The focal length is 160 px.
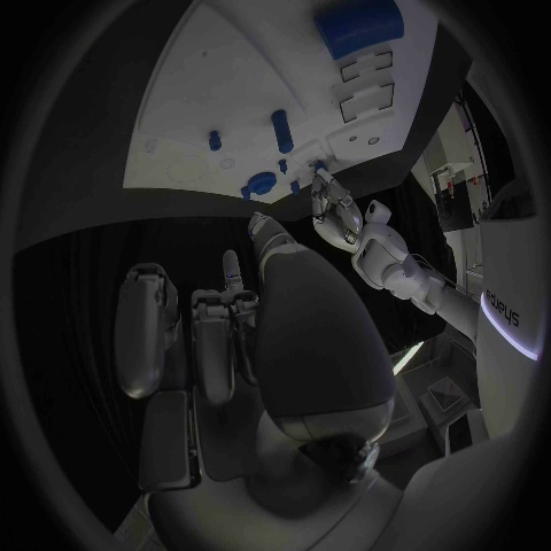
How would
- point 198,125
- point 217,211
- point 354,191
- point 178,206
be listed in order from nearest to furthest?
point 198,125 → point 178,206 → point 217,211 → point 354,191

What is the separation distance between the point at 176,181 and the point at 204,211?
169mm

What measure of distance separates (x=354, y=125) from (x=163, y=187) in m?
0.315

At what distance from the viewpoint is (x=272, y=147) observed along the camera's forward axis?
0.204 metres

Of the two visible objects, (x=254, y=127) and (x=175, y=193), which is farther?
(x=175, y=193)

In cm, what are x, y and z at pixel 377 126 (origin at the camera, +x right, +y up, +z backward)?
(17.3, 19.3, -17.1)

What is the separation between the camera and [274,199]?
444mm

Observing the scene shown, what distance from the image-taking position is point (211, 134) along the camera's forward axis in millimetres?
135

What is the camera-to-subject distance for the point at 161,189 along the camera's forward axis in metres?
0.214

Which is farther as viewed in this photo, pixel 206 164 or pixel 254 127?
pixel 206 164

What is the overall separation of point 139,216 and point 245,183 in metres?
0.237

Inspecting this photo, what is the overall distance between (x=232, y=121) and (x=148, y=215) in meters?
0.265

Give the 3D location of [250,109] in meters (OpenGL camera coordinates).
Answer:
(-0.020, 0.134, -0.122)

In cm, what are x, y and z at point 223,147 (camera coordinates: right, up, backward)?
(-6.0, 12.9, -16.5)

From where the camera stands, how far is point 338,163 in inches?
11.60

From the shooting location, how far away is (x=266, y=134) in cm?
16.6

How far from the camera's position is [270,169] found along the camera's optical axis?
0.273 m

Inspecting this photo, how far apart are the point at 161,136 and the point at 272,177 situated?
0.729ft

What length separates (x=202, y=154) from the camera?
176 mm

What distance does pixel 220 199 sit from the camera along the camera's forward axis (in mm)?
341

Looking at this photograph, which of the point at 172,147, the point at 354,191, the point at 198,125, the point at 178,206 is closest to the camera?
the point at 198,125

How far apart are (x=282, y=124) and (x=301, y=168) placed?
0.169 metres
